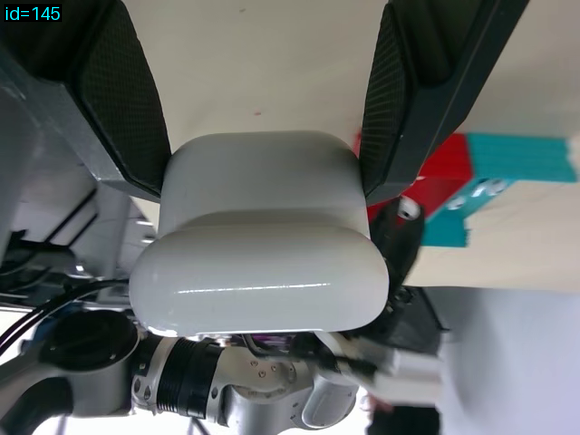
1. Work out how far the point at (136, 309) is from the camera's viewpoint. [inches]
approx. 2.9 in
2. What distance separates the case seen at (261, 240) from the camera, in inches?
approx. 2.9 in
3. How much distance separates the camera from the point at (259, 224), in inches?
approx. 3.0 in
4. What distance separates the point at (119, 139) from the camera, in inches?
approx. 2.6 in
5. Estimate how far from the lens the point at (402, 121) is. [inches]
approx. 2.5 in
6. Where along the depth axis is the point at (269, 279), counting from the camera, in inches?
approx. 2.8 in
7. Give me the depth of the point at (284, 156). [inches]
approx. 3.4 in
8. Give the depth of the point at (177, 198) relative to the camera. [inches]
approx. 3.2 in
